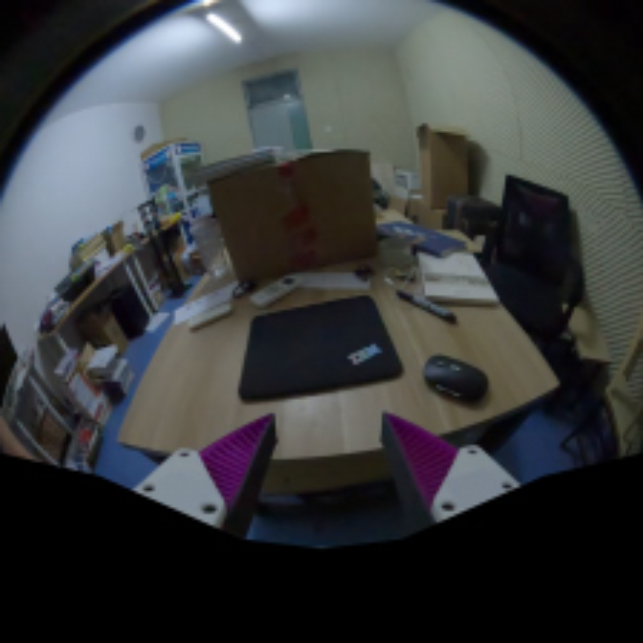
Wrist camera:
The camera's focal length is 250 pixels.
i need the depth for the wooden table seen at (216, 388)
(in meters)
approximately 0.392 m
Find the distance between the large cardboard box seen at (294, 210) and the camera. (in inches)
approximately 23.0 in
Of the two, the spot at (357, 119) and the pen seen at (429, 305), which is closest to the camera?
the pen seen at (429, 305)
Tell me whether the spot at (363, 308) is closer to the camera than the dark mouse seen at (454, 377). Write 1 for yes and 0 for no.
0
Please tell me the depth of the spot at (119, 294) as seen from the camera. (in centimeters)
approximately 171.1 cm
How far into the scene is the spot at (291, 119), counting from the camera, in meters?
approximately 2.735 m
